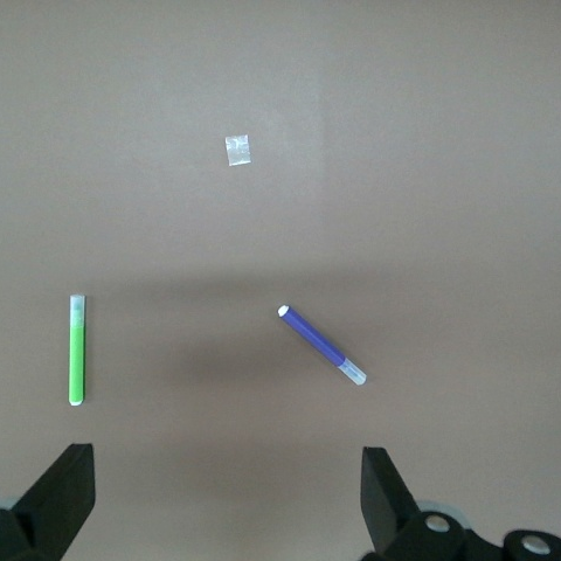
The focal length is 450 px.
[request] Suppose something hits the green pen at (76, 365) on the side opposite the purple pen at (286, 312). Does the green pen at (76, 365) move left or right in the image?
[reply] right
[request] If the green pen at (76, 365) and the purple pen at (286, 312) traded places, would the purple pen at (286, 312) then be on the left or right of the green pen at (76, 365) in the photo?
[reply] left
